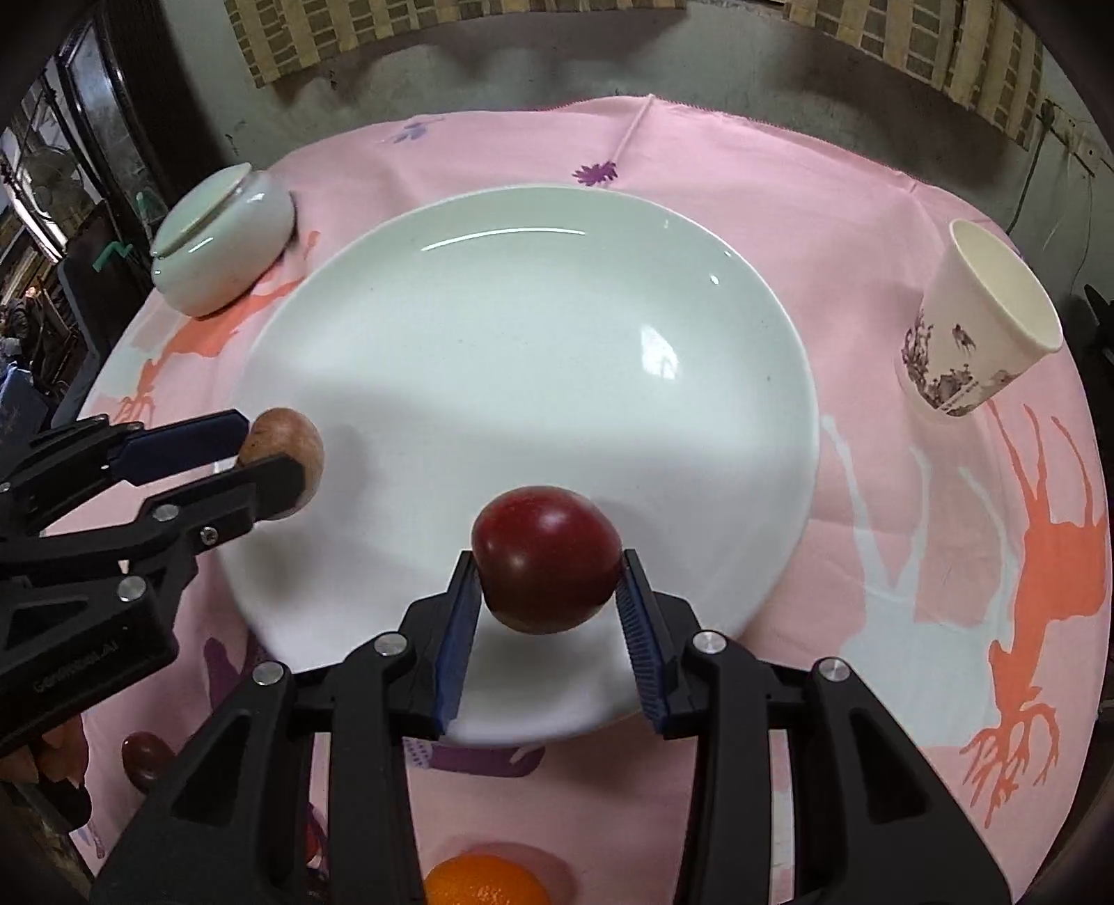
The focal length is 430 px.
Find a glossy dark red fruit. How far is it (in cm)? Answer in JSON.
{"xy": [547, 551], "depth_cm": 10.6}
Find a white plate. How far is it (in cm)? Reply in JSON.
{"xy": [582, 340], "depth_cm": 18.6}
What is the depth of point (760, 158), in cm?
23.3
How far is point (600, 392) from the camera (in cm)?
17.3
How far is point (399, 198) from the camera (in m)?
0.25
